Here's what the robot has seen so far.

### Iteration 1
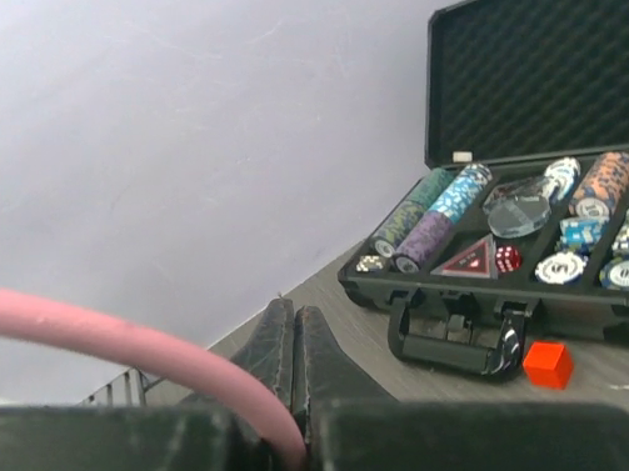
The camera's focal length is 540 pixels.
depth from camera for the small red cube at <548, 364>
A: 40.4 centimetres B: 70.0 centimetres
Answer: A
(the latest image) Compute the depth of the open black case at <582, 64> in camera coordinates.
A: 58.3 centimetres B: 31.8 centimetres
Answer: A

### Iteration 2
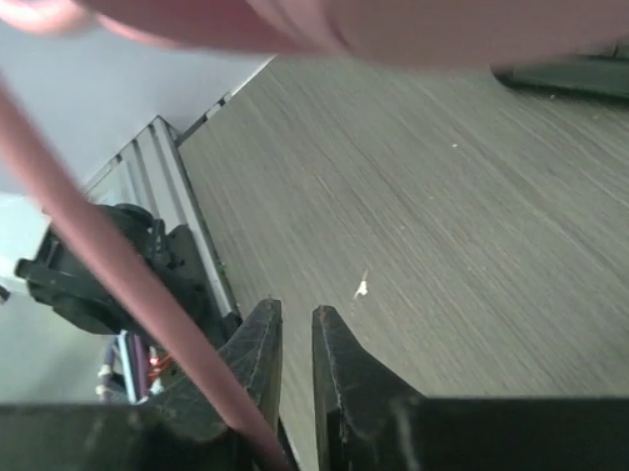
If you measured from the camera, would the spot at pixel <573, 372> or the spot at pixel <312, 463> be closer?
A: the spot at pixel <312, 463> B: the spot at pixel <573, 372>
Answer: B
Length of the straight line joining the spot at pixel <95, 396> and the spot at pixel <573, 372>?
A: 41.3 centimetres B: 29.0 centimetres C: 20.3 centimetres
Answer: A
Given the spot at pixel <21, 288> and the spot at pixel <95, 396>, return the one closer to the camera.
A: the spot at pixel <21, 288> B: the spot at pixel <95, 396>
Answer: A

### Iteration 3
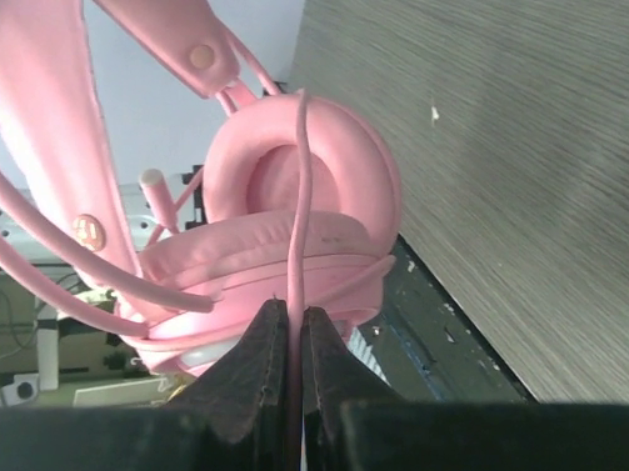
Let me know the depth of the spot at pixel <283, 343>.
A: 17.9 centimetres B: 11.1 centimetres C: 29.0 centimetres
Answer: B
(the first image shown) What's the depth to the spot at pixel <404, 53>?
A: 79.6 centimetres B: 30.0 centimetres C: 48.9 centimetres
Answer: A
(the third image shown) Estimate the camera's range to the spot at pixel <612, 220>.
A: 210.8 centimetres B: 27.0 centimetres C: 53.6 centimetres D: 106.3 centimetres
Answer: B
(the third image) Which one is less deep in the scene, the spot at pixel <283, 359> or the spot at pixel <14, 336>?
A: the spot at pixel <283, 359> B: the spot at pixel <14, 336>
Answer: A
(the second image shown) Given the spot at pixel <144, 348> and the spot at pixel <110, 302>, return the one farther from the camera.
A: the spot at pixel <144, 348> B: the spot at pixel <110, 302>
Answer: A
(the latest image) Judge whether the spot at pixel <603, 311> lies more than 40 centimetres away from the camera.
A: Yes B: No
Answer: B
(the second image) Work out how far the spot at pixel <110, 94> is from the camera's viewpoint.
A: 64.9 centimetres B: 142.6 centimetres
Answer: A
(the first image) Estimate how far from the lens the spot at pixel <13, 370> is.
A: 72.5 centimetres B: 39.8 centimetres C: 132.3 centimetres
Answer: A
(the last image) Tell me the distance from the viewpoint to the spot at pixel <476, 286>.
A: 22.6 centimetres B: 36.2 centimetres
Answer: B
